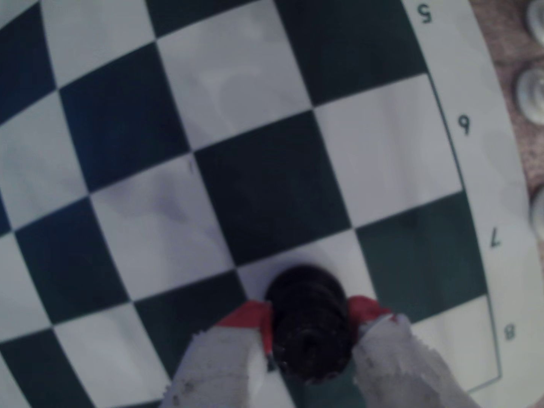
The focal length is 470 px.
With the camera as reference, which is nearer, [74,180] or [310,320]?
[310,320]

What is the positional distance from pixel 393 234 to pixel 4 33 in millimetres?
154

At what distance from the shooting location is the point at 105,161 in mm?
135

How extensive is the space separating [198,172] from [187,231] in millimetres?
18

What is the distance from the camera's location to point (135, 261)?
138 millimetres

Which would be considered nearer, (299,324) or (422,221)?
(299,324)

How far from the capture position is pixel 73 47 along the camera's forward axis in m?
0.130

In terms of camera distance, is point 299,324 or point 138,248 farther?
point 138,248

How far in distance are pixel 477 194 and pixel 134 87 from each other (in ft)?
0.358

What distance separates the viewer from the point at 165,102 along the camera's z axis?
132mm

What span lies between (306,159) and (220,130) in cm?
2.6

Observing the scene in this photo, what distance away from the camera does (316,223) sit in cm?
13.5

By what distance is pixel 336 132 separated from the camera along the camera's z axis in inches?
5.15

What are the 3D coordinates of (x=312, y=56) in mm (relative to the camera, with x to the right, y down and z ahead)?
(11, -43, 128)

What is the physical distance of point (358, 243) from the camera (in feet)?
0.442

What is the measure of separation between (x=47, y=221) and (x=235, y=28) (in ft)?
0.284

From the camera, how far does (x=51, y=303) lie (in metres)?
0.142

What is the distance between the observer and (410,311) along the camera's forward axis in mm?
137

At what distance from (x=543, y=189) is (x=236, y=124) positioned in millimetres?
98

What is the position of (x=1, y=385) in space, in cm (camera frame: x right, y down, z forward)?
(-11.9, 7.6, 14.8)

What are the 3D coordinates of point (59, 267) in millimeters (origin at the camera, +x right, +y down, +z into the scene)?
(-72, 21, 140)
